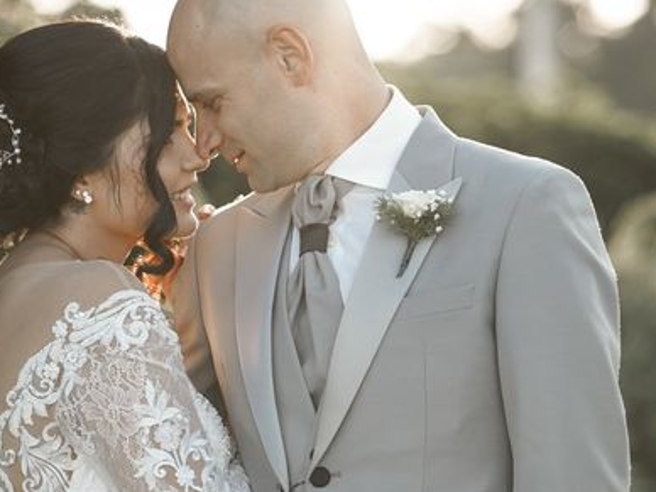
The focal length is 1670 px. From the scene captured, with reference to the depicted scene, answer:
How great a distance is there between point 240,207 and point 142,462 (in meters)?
0.66

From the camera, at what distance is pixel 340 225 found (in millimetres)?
3305

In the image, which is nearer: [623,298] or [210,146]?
[210,146]

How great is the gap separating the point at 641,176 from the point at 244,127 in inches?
472

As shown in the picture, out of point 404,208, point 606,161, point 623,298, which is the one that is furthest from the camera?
point 606,161

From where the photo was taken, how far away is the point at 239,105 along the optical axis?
3.32m

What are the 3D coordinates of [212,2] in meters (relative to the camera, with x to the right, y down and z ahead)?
(-0.23, -0.48, 3.34)

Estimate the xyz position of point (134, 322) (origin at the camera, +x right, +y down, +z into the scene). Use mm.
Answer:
(-366, 145, 3217)

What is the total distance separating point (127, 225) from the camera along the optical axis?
3476 millimetres

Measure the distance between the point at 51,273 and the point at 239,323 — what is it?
383mm

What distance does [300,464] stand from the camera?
317cm

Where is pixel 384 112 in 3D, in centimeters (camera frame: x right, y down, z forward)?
(11, -27, 338)

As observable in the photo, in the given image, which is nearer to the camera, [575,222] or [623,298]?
[575,222]

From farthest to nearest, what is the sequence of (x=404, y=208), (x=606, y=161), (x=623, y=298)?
(x=606, y=161)
(x=623, y=298)
(x=404, y=208)

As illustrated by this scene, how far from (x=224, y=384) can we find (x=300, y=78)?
2.05 ft

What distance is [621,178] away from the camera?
585 inches

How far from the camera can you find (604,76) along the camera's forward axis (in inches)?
1641

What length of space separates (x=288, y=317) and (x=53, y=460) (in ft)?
1.75

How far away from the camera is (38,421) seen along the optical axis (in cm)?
326

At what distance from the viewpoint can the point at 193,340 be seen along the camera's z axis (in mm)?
3549

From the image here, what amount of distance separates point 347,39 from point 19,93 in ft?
2.21

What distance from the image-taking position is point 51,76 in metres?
3.42

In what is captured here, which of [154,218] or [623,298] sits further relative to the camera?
[623,298]
